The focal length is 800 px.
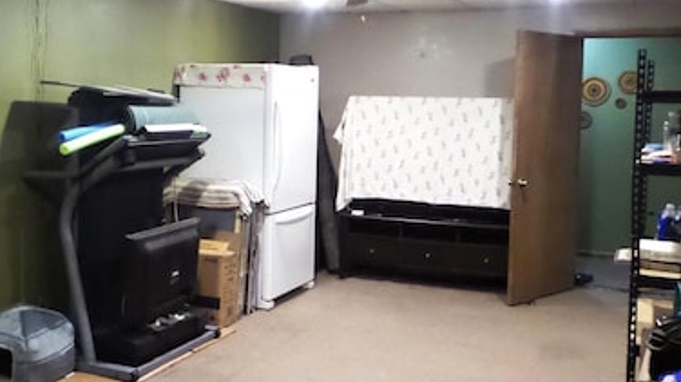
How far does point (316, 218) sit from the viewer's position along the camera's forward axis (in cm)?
638

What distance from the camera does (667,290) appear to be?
3380mm

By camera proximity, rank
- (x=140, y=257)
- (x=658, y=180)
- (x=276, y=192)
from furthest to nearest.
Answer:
1. (x=658, y=180)
2. (x=276, y=192)
3. (x=140, y=257)

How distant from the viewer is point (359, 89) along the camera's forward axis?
674 centimetres

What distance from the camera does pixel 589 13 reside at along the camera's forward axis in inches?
238

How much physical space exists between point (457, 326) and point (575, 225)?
168cm

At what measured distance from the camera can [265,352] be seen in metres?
4.46

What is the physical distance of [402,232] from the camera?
6.17m

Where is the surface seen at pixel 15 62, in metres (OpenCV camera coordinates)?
(-1.69, -0.67, 4.03)

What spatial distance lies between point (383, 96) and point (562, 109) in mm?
1382

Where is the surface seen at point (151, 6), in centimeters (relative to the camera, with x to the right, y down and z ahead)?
(-124, -121, 513)

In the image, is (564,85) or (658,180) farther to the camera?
(658,180)

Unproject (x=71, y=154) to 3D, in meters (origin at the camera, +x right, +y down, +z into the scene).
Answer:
(-1.33, -0.18, 3.86)

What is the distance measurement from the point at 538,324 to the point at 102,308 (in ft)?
8.90

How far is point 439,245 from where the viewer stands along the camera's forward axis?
6058mm

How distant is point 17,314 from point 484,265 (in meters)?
3.37

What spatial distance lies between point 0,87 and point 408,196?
322 centimetres

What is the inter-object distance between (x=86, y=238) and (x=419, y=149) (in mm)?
2868

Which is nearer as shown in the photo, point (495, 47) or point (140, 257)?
point (140, 257)

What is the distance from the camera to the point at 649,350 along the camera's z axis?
2605mm

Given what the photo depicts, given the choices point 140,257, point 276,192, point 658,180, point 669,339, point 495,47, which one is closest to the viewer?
point 669,339

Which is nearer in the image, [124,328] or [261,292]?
[124,328]

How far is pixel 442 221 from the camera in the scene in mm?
6092
